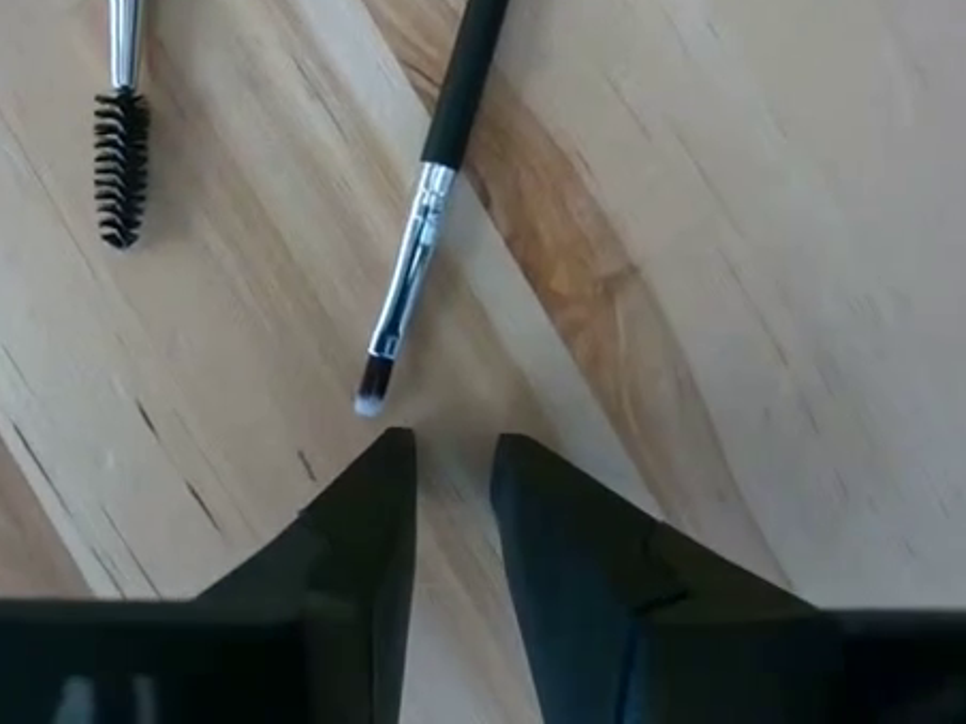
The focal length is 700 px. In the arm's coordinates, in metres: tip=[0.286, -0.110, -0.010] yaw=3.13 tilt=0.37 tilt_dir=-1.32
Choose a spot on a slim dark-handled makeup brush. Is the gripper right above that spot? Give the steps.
Slim dark-handled makeup brush: pixel (479, 28)
Where the gripper would land: (470, 466)
Offset right in the image ≈ 0.001 m
Offset up in the image ≈ 0.064 m
Image right, in the arm's axes = (cos(yaw), sin(yaw)) = (cos(3.13), sin(3.13)) = (-1.000, 0.012)
Image up, in the arm's axes = (-sin(yaw), cos(yaw)) = (-0.012, -1.000)
Move = offset right * image right + offset up * image up = 0.001 * (-1.000, 0.012) + 0.064 * (-0.012, -1.000) = (-0.002, -0.064) m
Target = tip + move = (0.286, -0.110) + (-0.002, -0.064) = (0.284, -0.174) m
Distance to move = sqrt((-0.002)^2 + (-0.064)^2) = 0.064 m
Lined up (within 0.02 m)? 0.064 >= 0.02, so no
